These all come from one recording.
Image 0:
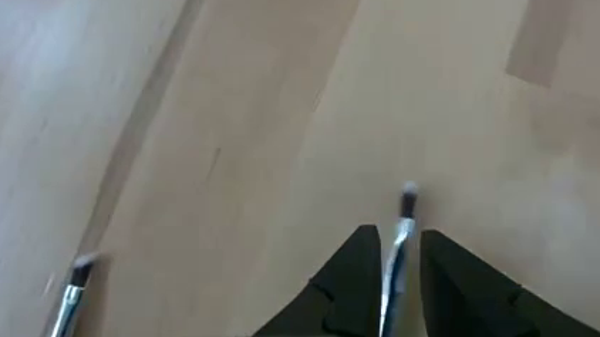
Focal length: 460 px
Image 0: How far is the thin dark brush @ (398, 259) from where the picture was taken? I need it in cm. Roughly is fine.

11 cm.

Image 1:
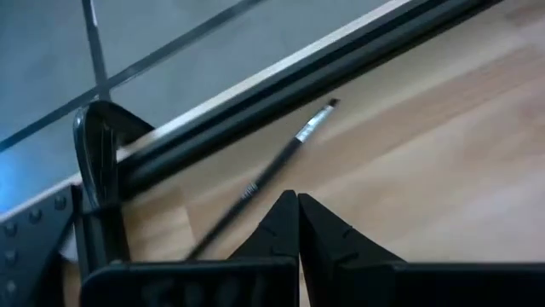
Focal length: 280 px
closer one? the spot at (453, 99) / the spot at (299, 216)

The spot at (299, 216).

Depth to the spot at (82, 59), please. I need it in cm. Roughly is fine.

157 cm.

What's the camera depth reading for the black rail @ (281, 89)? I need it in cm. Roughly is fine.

17 cm.

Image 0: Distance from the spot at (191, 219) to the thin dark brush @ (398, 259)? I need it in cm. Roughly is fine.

6 cm.

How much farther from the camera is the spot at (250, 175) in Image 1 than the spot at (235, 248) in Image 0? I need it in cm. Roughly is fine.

5 cm.

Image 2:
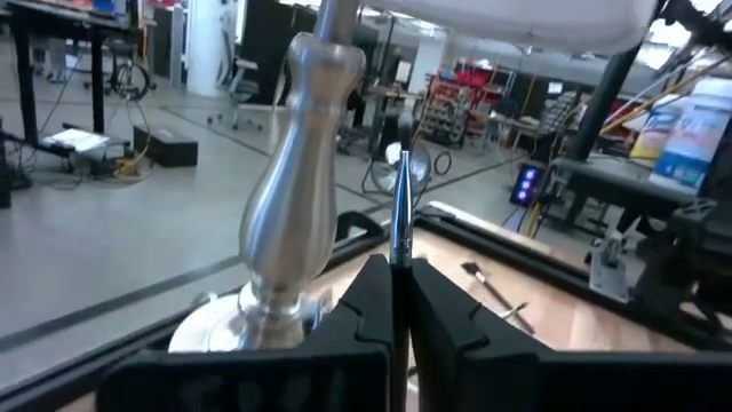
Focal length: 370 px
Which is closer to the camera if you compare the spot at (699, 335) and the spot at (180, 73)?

The spot at (699, 335).

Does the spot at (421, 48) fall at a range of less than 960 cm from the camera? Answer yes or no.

Yes.

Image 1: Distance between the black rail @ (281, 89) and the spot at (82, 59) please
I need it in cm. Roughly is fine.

185 cm.

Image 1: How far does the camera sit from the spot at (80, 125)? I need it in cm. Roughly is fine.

17 cm.

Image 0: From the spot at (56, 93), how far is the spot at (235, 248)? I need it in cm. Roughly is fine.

7 cm.

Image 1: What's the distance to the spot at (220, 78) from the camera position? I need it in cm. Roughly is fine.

126 cm.

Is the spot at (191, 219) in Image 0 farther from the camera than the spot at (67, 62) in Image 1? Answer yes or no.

No.

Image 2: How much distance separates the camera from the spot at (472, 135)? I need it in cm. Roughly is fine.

489 cm.

